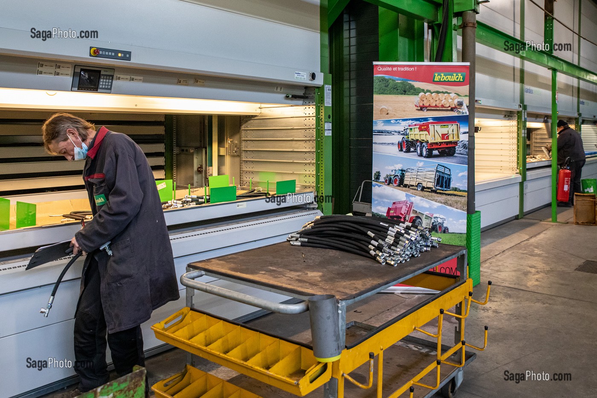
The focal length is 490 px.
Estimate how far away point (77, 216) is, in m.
3.260
